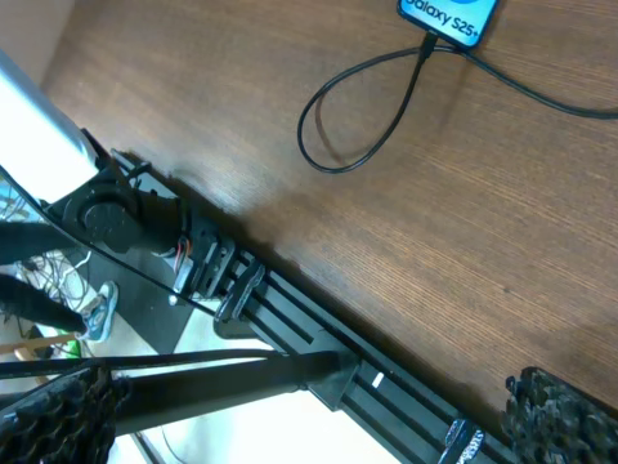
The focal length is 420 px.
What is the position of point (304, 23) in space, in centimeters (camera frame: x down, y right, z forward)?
(-23.0, -0.5, 46.0)

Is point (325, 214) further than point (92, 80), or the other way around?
point (92, 80)

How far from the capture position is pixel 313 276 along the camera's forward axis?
0.40 meters

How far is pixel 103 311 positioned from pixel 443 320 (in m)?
0.45

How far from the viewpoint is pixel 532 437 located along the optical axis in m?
0.09

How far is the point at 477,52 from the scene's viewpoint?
1.139 ft

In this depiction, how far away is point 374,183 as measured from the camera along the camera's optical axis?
0.38 meters

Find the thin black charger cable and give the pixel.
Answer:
(426, 48)

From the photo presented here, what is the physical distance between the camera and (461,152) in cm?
34.0

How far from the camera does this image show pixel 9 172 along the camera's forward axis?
0.31 meters

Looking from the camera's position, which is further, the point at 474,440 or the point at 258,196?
the point at 258,196

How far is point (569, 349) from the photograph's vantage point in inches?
10.89

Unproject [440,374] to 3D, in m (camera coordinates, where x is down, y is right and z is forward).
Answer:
(0.110, 0.102, 0.320)

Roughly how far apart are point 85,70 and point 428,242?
0.67 metres

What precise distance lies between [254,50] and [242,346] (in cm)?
33.9

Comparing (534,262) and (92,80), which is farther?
(92,80)

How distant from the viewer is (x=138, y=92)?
61.7 cm

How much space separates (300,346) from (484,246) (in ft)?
0.59
